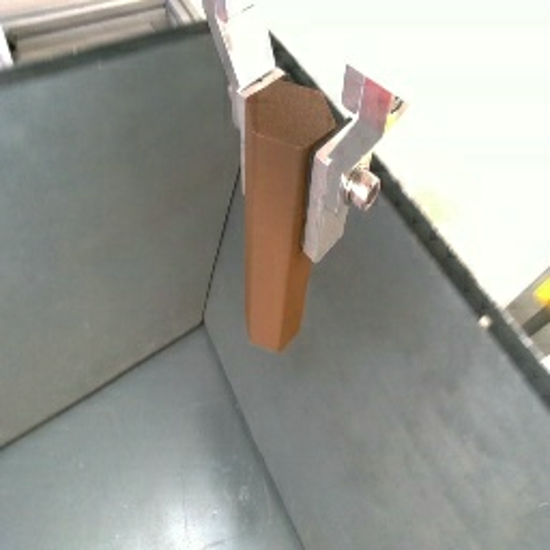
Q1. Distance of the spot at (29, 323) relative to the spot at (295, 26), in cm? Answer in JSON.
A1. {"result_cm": 44.5}

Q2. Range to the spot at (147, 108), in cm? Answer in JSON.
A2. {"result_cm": 30.8}

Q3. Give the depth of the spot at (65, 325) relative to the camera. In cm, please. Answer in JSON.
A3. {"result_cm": 30.4}

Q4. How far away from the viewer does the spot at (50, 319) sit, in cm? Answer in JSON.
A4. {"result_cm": 29.7}

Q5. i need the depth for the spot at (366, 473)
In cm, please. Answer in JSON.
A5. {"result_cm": 26.5}

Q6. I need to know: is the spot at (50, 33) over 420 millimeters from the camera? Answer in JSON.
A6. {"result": true}

